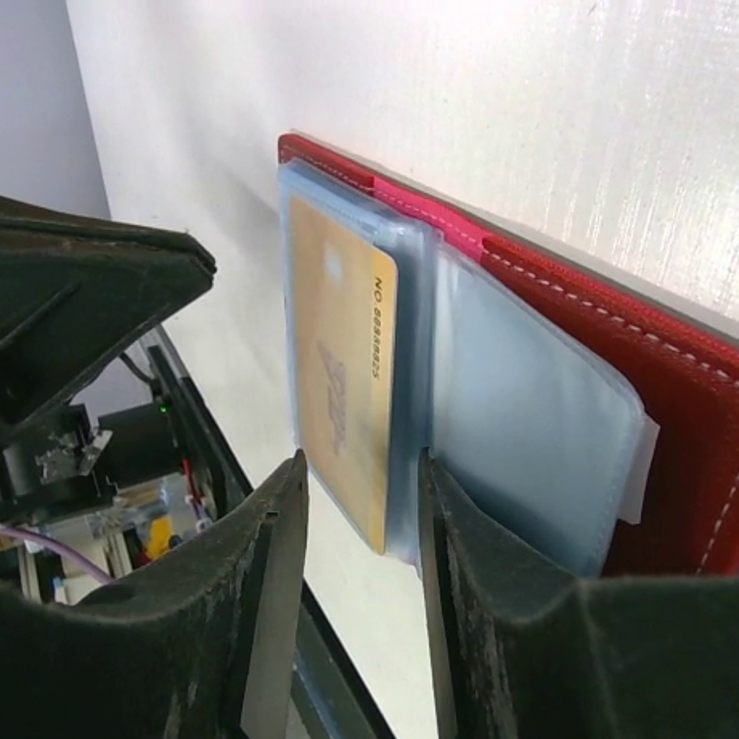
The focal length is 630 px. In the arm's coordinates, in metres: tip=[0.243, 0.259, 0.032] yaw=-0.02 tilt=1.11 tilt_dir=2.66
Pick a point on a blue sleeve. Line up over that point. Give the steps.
Blue sleeve: pixel (529, 434)
Spot straight below the gripper: (373, 468)
Gap right in the picture: about 0.043 m
Gap up in the picture: about 0.030 m
Picture right, in the arm's axes = (cos(yaw), sin(yaw)) = (cos(-0.02), sin(-0.02)) = (1.000, -0.020)
Picture up, in the arm's axes = (-sin(yaw), cos(yaw)) = (0.020, 1.000)
Move = gap right * picture right + gap up * picture up = 0.043 * (1.000, -0.020) + 0.030 * (0.020, 1.000) = (0.044, 0.029) m
New position = tip + move = (0.243, 0.259) + (0.044, 0.029) = (0.287, 0.288) m
Distance to move = sqrt(0.044^2 + 0.029^2) = 0.053 m
Lined up before the move (within 0.02 m)? 0.053 >= 0.02, so no
